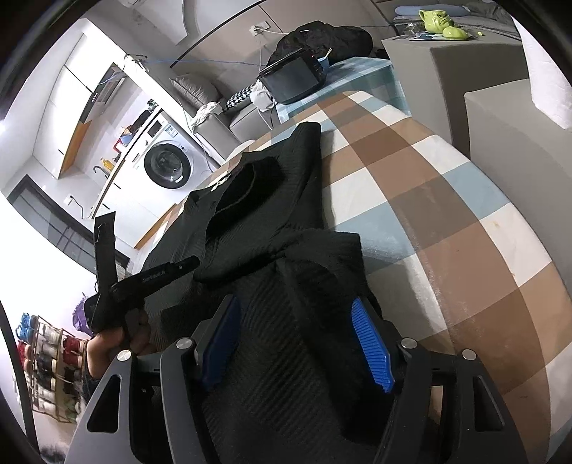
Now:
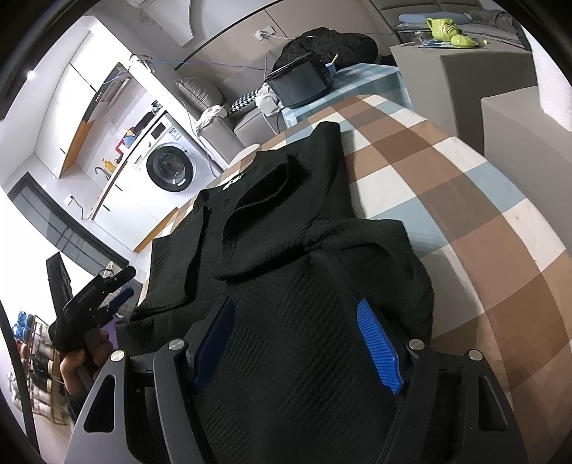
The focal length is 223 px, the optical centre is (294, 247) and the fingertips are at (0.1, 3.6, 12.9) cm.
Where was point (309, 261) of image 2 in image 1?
[276, 268]
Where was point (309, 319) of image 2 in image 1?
[271, 325]
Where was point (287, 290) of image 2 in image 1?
[254, 296]
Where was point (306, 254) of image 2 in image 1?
[273, 261]
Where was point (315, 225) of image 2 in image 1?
[282, 233]
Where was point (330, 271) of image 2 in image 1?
[290, 281]
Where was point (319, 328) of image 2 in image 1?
[279, 334]
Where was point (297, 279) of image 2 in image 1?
[263, 286]
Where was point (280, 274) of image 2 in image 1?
[250, 280]
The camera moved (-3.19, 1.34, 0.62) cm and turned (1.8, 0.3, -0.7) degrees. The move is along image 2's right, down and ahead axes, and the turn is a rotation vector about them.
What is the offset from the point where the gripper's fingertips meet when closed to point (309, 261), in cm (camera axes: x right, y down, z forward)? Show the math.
Same point in image 1: (276, 268)
Lens distortion: small
With the camera's turn undone = (276, 268) rotated by (-1.8, -0.3, 0.7) degrees = (274, 275)
Disparity in x = 274 - 309 = -35 px
Pixels from centre = 274 - 294 = -20 px
Depth = (focal length * move right - pixels from centre * move ahead) / disparity = (223 * (-3.19) - (-20) * 0.62) / (-35) = (-711.37 - (-12.4)) / (-35) = -698.97 / (-35) = 20.0 cm
Right of the camera = (x - centre x) * depth / focal length = (309 - 294) * 20.0 / 223 = 1.3 cm
Down from the camera = (y - centre y) * depth / focal length = (261 - 247) * 20.0 / 223 = 1.3 cm
Offset = (right, down, depth) - fingertips = (1.3, 1.3, 20.0) - (0.1, 3.6, 12.9) = (1.2, -2.3, 7.1) cm
Would the fingertips close on that exact spot? no
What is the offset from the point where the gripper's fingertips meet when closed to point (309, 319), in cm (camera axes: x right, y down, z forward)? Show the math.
Same point in image 1: (271, 325)
Lens distortion: small
With the camera's turn undone = (271, 325) rotated by (-1.8, -0.3, 0.7) degrees = (269, 333)
Disparity in x = 269 - 309 = -40 px
Pixels from centre = 269 - 294 = -25 px
Depth = (focal length * move right - pixels from centre * move ahead) / disparity = (223 * (-3.19) - (-25) * 0.62) / (-40) = (-711.37 - (-15.5)) / (-40) = -695.87 / (-40) = 17.4 cm
Right of the camera ≈ 1.2 cm
Down from the camera ≈ 5.9 cm
Offset = (right, down, depth) - fingertips = (1.2, 5.9, 17.4) - (0.1, 3.6, 12.9) = (1.1, 2.3, 4.5) cm
Would the fingertips close on that exact spot? no
